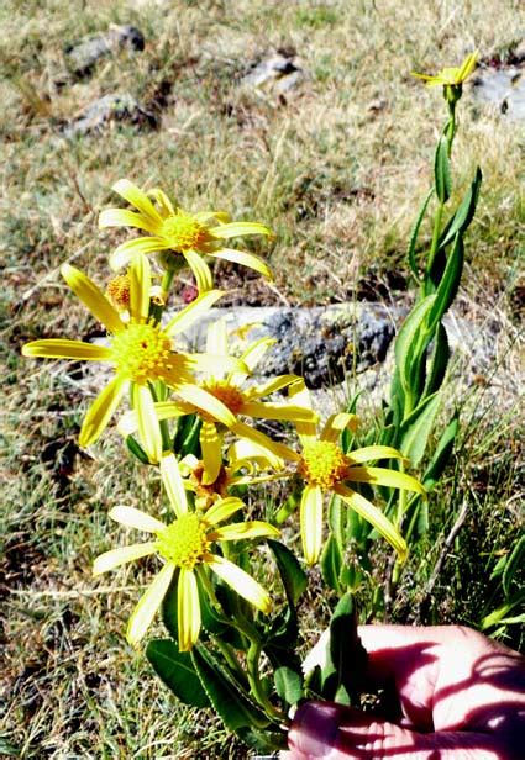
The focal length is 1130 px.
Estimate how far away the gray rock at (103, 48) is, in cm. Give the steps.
Edge pixels: (66, 67), (142, 33)
True size ~ 9.2 cm
Apparent size = sqrt((142 - 66)**2 + (67 - 33)**2) = 83 px
Distance = focal length * true size / apparent size = 1130 * 9.2 / 83 = 125.3 cm
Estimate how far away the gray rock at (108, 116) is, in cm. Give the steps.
Edge pixels: (64, 128), (156, 117)
True size ~ 8.7 cm
Apparent size = sqrt((156 - 64)**2 + (128 - 117)**2) = 93 px
Distance = focal length * true size / apparent size = 1130 * 8.7 / 93 = 105.7 cm
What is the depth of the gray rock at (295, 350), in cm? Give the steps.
Edge pixels: (180, 340), (395, 335)
True size ~ 11.8 cm
Apparent size = sqrt((395 - 180)**2 + (340 - 335)**2) = 215 px
Distance = focal length * true size / apparent size = 1130 * 11.8 / 215 = 62.0 cm
